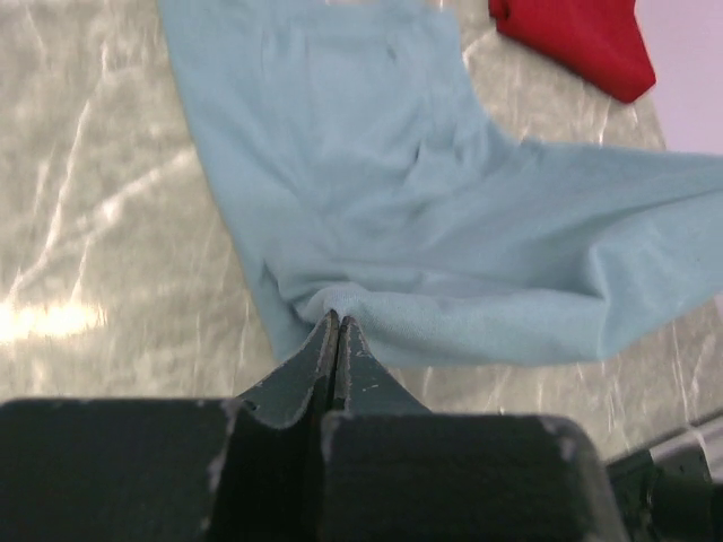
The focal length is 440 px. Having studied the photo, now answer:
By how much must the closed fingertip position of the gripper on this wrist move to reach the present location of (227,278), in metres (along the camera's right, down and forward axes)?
(-0.085, -0.015, 0.154)

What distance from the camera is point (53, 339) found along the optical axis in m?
0.25

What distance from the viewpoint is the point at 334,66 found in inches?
15.32

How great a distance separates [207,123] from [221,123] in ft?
0.04

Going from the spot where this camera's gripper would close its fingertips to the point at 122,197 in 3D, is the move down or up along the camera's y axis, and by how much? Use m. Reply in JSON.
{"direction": "up", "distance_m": 0.068}

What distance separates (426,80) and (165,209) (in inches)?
11.21

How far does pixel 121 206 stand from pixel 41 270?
0.06 metres

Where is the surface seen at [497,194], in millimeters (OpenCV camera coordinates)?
(121, -70, 388)

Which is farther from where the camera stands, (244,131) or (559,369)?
(559,369)

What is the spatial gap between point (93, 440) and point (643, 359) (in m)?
0.58

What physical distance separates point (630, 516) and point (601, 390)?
11.7 cm

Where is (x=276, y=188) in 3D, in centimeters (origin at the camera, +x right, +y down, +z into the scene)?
(-6.3, -6.5, 33.6)

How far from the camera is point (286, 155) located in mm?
346

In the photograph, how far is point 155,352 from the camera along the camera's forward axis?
0.27 metres

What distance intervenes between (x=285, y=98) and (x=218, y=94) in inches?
2.10

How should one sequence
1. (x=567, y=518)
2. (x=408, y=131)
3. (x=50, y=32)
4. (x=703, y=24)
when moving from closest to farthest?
(x=567, y=518)
(x=50, y=32)
(x=408, y=131)
(x=703, y=24)

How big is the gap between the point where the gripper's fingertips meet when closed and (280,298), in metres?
0.17

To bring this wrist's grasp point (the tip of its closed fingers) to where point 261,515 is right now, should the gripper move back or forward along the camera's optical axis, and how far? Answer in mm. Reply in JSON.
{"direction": "back", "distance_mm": 101}

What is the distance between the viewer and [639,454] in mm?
450

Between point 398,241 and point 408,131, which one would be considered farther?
point 408,131

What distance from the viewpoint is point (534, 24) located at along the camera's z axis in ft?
1.64

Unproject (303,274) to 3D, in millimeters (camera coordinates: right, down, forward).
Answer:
(-40, 1, 313)

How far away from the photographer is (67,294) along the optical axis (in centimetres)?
25.8

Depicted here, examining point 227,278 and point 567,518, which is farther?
point 227,278

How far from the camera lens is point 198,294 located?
292mm

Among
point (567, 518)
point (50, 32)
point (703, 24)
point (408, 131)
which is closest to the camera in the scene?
point (567, 518)

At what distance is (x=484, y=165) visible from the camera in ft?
1.38
